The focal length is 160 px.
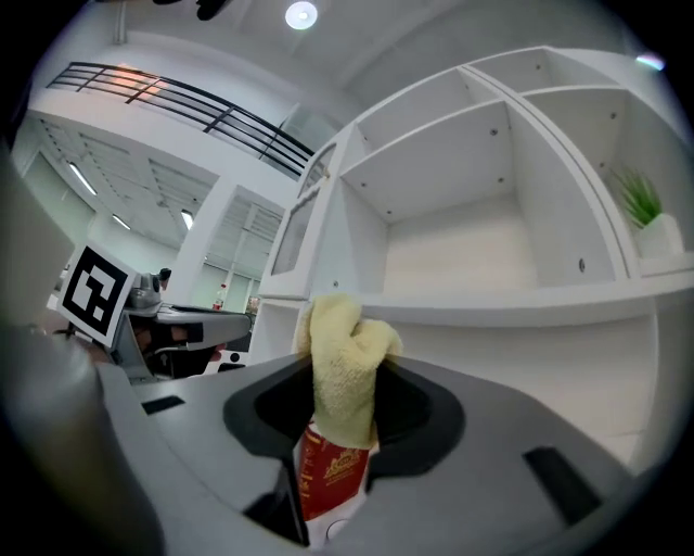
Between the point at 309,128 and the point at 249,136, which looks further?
the point at 309,128

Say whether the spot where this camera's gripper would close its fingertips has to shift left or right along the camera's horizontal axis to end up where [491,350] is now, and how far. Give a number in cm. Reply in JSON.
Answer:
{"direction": "right", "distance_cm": 29.5}

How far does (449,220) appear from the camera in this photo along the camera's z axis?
0.395m

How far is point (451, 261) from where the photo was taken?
365mm

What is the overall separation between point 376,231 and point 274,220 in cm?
241.6

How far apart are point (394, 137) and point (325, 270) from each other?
0.552 meters

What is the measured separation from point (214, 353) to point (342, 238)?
31.6 centimetres

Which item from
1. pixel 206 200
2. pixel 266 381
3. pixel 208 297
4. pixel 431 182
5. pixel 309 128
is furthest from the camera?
pixel 208 297

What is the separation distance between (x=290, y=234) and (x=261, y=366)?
0.450 metres

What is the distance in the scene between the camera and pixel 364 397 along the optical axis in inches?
3.22

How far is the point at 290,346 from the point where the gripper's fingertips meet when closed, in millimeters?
485

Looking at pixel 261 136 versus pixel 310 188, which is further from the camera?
pixel 261 136

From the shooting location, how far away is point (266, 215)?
2.284 meters

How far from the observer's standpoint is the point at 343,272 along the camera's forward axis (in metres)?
0.362

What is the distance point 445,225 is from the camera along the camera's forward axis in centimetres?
40.1

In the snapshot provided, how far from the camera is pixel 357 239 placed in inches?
16.06

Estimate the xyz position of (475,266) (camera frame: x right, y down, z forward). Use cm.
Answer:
(29.3, -1.9, 32.0)

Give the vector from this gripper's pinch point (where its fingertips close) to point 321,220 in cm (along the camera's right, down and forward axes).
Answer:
(-4.8, -16.6, 22.6)

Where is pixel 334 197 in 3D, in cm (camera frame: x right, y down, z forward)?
(-3.1, -18.2, 36.1)

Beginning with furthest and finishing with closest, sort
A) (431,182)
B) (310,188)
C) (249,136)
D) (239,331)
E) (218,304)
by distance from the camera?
1. (249,136)
2. (218,304)
3. (310,188)
4. (431,182)
5. (239,331)

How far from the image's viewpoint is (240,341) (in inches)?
30.63

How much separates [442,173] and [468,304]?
33.3 cm

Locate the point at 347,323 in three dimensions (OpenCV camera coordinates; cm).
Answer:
(0.0, 3.0, 9.8)

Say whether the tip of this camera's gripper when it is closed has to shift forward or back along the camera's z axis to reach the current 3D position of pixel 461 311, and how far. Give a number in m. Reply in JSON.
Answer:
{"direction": "forward", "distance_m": 0.030}

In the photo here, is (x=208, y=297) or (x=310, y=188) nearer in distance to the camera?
(x=310, y=188)

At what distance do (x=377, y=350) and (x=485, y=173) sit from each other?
0.431 metres

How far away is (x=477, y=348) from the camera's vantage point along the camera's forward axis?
268mm
